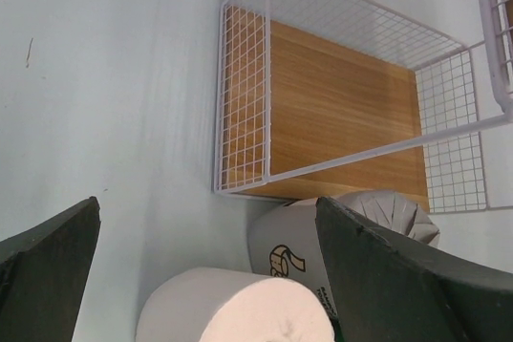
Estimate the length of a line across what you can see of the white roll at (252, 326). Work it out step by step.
Physical size ≈ 14.0 cm
Edges: (138, 326), (331, 326)
Apparent size = 331 - 138 = 193 px
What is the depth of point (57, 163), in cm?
28.9
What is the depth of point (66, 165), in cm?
29.2
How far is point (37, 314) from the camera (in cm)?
9.6
